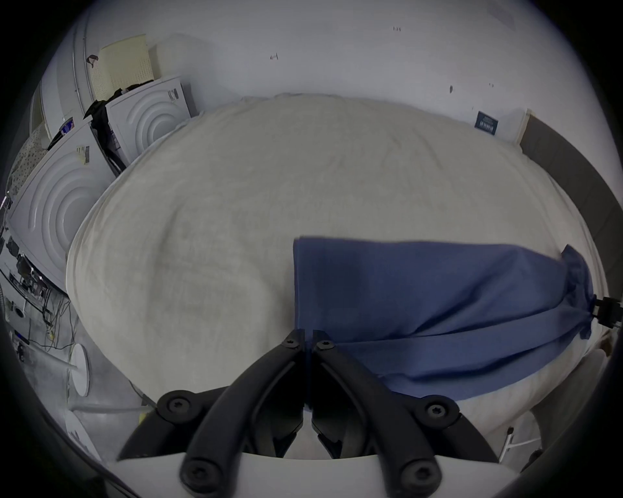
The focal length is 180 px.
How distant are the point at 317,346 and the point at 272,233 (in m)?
0.121

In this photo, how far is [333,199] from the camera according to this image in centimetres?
20.4

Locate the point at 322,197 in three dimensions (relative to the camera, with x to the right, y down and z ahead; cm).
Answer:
(1.2, -6.1, 20.7)

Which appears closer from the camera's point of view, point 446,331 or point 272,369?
point 272,369

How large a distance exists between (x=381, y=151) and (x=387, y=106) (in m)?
0.544

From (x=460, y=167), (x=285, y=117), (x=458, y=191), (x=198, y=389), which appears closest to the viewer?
(x=198, y=389)

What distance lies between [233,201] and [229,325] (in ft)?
0.489

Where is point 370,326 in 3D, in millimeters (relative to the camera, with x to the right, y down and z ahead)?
(44, 57, 126)

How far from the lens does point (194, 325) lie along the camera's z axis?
0.415 feet

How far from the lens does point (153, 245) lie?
179 mm

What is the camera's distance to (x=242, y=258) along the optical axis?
163mm

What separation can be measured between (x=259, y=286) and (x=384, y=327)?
0.105 meters

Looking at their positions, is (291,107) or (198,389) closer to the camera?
(198,389)

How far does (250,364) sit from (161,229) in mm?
210

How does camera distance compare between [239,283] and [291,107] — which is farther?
[291,107]

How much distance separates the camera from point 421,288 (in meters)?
0.137

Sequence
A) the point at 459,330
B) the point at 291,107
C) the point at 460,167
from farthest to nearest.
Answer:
the point at 291,107 > the point at 460,167 > the point at 459,330

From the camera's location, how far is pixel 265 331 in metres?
0.125

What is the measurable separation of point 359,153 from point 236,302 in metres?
0.278

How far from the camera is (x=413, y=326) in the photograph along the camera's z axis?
4.89 inches

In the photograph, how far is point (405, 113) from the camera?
0.494 metres

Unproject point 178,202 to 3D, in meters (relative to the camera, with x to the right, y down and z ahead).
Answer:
(-0.198, -0.071, 0.223)

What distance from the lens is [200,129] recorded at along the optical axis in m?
0.462
